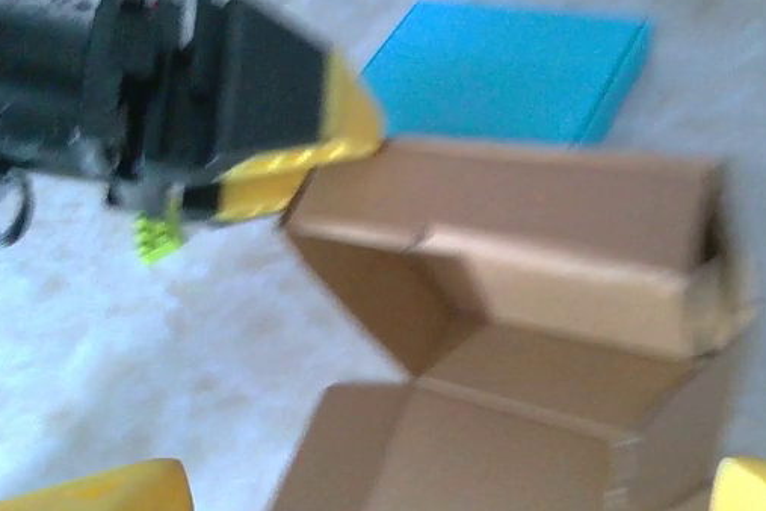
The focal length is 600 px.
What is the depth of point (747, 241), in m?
0.333
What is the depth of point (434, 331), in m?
0.344
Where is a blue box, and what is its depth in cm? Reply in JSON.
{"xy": [464, 70], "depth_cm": 43.4}
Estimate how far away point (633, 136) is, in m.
0.396
